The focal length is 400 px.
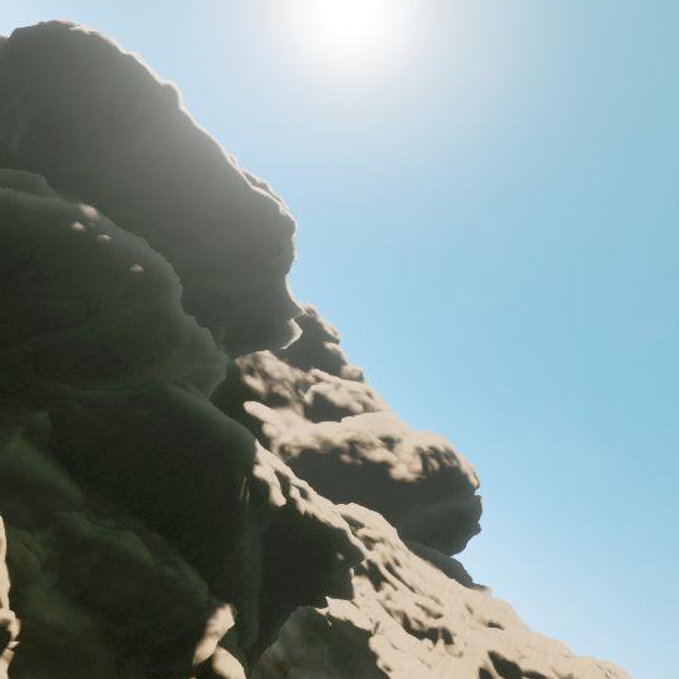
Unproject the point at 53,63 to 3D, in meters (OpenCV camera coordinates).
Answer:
(-29.43, -28.34, 38.92)

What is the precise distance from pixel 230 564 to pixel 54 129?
143 feet

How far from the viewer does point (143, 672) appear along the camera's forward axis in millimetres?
19164

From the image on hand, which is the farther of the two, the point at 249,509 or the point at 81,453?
the point at 249,509

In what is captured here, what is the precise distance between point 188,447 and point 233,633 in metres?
12.7

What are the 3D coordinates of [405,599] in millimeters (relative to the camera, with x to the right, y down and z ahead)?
(8867, 35577, 56350)

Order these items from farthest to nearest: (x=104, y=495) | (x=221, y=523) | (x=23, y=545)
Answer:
(x=221, y=523) → (x=104, y=495) → (x=23, y=545)

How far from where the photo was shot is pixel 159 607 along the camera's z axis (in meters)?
21.4

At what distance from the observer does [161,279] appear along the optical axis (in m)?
28.7

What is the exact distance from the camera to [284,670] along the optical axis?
157ft

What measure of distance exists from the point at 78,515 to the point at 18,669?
319 inches

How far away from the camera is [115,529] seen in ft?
77.4

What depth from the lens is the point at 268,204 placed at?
5085 cm

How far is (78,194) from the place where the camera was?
39296mm

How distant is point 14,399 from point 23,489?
759 cm

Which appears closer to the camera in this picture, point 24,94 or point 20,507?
point 20,507

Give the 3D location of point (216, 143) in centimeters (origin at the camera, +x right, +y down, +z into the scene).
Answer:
(-1431, -2277, 4509)

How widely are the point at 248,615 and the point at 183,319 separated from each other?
73.9ft

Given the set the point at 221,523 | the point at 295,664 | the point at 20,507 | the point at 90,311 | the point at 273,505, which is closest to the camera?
the point at 20,507

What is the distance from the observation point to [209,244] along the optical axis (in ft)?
153

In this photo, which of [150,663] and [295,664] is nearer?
[150,663]

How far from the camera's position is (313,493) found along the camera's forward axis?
41.1 metres

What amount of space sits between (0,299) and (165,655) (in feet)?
71.0
